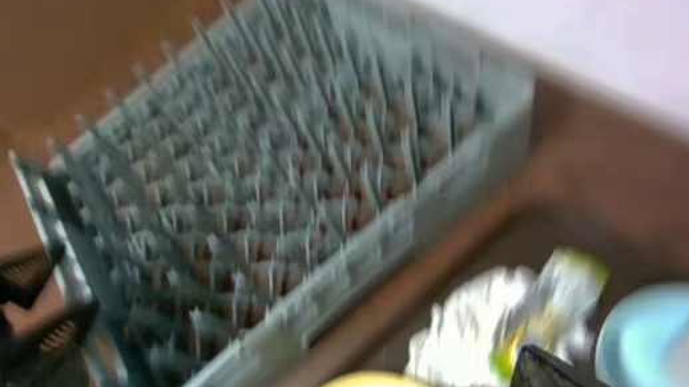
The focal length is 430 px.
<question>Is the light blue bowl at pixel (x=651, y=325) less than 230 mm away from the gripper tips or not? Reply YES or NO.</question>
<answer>NO</answer>
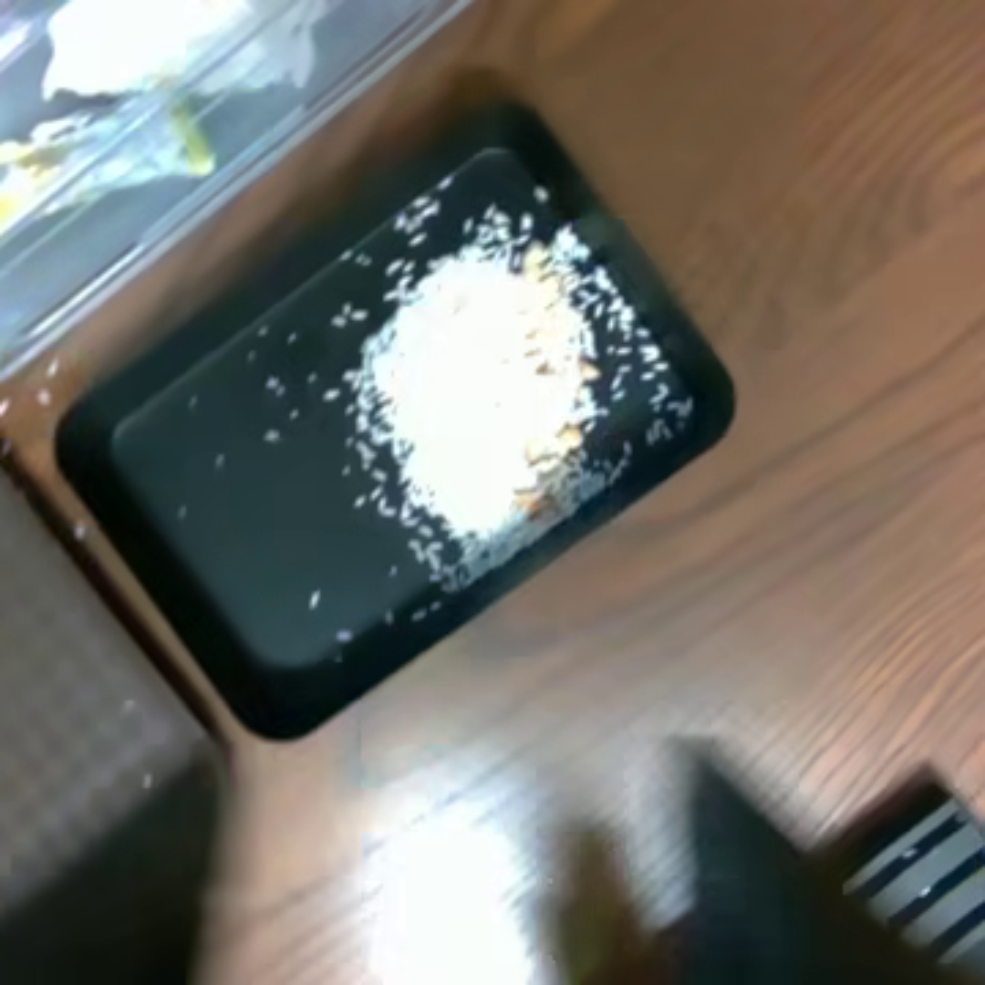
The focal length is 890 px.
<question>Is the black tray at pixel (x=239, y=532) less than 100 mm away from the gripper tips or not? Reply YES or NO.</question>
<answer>NO</answer>
